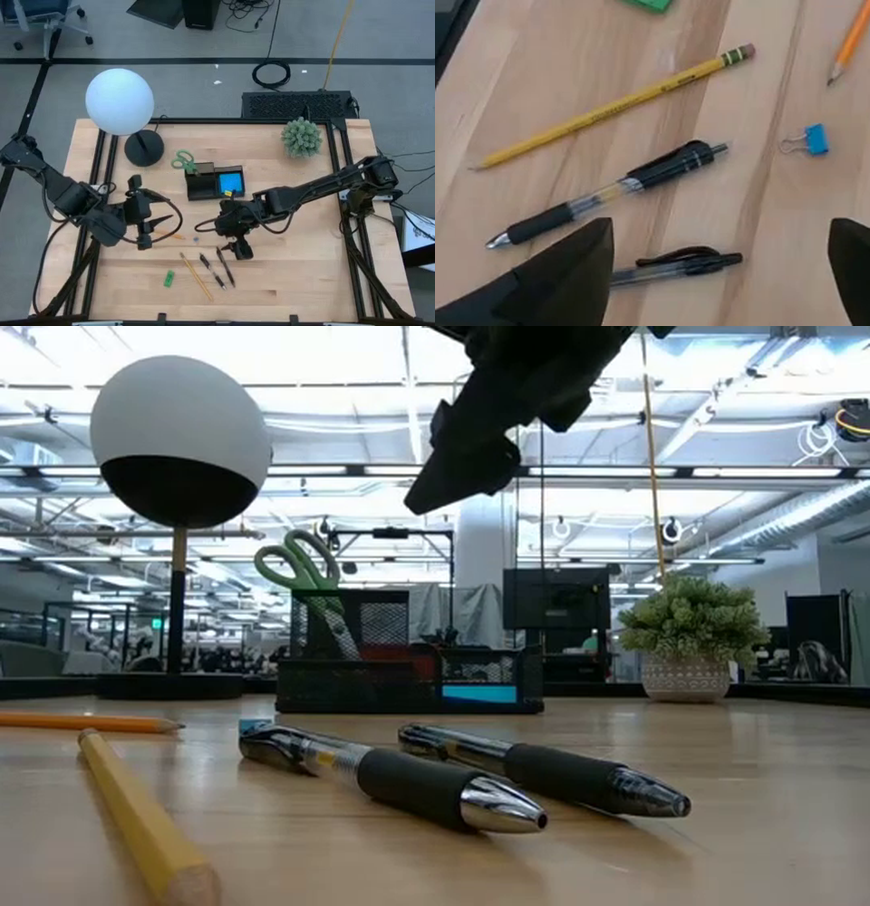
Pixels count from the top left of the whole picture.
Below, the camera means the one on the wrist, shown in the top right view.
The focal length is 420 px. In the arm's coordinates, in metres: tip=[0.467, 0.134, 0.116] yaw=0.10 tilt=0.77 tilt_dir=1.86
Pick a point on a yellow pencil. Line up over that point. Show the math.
Yellow pencil: at (612, 108)
Spot straight below the gripper: (741, 284)
Gap right in the image: about -0.071 m
Gap up in the image: about 0.103 m
Image right, in the arm's axes = (cos(yaw), sin(yaw)) = (cos(0.10), sin(0.10)) = (0.995, 0.100)
Image up, in the arm's axes = (-sin(yaw), cos(yaw)) = (-0.100, 0.995)
Move = gap right * image right + gap up * image up = -0.071 * (0.995, 0.100) + 0.103 * (-0.100, 0.995) = (-0.081, 0.095) m
Target = tip + move = (0.467, 0.134) + (-0.081, 0.095) = (0.386, 0.229) m
Length of the move = sqrt((-0.081)^2 + 0.095^2) = 0.125 m
Lined up to begin with (within 0.02 m)? 0.125 >= 0.02, so no
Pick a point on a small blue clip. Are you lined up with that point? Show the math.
Small blue clip: at (813, 139)
Spot straight below the gripper: (741, 284)
Gap right in the image: about 0.043 m
Gap up in the image: about 0.075 m
Image right, in the arm's axes = (cos(yaw), sin(yaw)) = (cos(0.10), sin(0.10)) = (0.995, 0.100)
Image up, in the arm's axes = (-sin(yaw), cos(yaw)) = (-0.100, 0.995)
Move = gap right * image right + gap up * image up = 0.043 * (0.995, 0.100) + 0.075 * (-0.100, 0.995) = (0.035, 0.079) m
Target = tip + move = (0.467, 0.134) + (0.035, 0.079) = (0.502, 0.213) m
Length of the move = sqrt(0.035^2 + 0.079^2) = 0.086 m
Lined up (within 0.02 m)? 0.086 >= 0.02, so no
